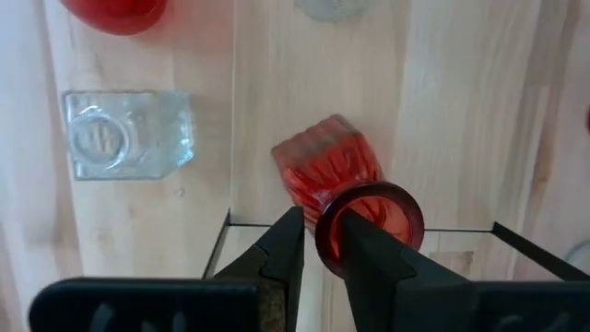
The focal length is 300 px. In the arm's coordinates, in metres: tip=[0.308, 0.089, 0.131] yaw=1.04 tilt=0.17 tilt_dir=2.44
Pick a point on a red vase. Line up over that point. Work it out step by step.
Red vase: pixel (324, 158)
Going straight down, the gripper lands at: (324, 220)
Offset right in the image ≈ 0.004 m
Offset up in the image ≈ 0.019 m
Image right, in the arm's axes = (cos(yaw), sin(yaw)) = (cos(1.04), sin(1.04)) = (0.506, 0.862)
Image up, in the arm's axes = (-sin(yaw), cos(yaw)) = (-0.862, 0.506)
Move = offset right × image right + offset up × image up = 0.004 × (0.506, 0.862) + 0.019 × (-0.862, 0.506) = (-0.014, 0.013) m
Goal = tip + move = (0.308, 0.089) + (-0.014, 0.013) = (0.294, 0.102) m
Distance to move = √((-0.014)² + 0.013²) = 0.019 m
Lined up already (within 0.02 m)? 0.019 < 0.02, so yes
